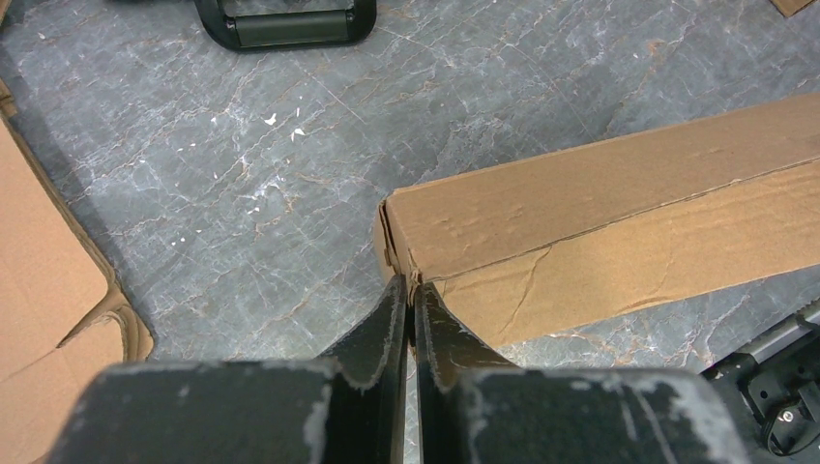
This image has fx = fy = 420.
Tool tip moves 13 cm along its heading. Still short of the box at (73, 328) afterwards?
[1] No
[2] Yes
1

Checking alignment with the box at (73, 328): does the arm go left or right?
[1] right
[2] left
2

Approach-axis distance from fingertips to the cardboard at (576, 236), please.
1.0 cm.

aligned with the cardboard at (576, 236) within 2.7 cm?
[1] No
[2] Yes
1

